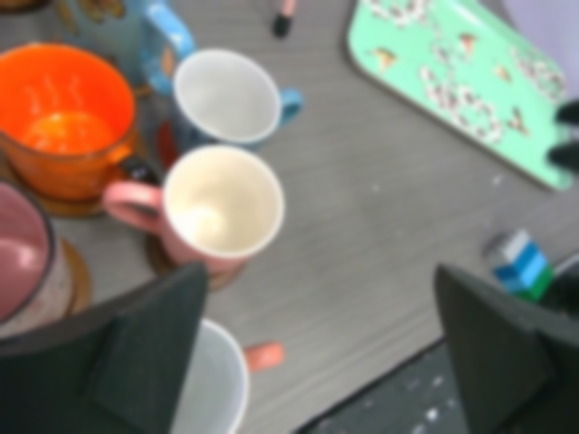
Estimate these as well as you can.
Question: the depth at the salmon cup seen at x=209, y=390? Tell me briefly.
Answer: 242 millimeters from the camera.

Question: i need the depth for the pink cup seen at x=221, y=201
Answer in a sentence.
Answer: The camera is 313 millimeters from the pink cup seen at x=221, y=201.

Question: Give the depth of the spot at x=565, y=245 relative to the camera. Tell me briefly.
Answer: Somewhere near 579 millimeters.

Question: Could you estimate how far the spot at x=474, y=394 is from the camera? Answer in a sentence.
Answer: That's 104 millimeters.

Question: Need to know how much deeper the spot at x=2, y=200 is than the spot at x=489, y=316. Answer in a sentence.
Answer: The spot at x=2, y=200 sits 128 millimeters further back.

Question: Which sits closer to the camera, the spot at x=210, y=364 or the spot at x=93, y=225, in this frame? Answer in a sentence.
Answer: That's the spot at x=210, y=364.

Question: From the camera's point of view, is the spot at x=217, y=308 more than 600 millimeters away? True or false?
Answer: false

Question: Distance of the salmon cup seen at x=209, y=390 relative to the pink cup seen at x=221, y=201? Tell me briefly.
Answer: About 137 millimeters.

